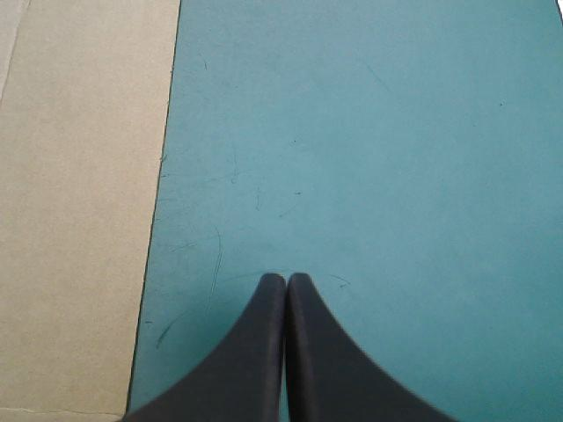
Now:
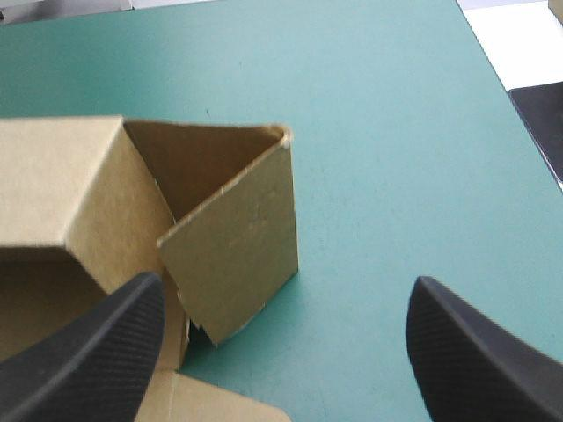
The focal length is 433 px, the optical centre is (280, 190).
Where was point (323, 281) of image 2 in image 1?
[248, 31]
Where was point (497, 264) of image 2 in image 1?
[457, 33]
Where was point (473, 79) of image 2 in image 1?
out of view
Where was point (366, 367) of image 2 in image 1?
[290, 131]
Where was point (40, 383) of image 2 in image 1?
on the gripper
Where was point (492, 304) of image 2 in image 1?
[442, 76]
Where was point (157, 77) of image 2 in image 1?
out of view
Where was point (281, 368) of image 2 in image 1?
[185, 125]
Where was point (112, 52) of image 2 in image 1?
out of view
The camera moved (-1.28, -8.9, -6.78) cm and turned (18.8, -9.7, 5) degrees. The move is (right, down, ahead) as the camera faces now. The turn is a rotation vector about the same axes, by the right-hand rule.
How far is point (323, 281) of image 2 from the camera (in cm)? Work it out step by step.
In image 1: (248, 31)
Lens distortion: small
Without the rotation = (248, 31) rotated by (-18.8, 9.7, -5) degrees = (315, 180)
Parallax in y = 180 - 281 = -101 px
Pixels from centre = 180 - 190 = -10 px
Depth = (focal length · move down - pixels from centre · move ahead) / parallax = (433 · (-8.9) - (-10) · (-6.78)) / (-101) = (-3853.7 - 67.8) / (-101) = -3921.5 / (-101) = 38.8 cm
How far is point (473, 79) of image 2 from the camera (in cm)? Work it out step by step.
In image 1: out of view, so can't triangulate
Depth ≈ 51.8 cm
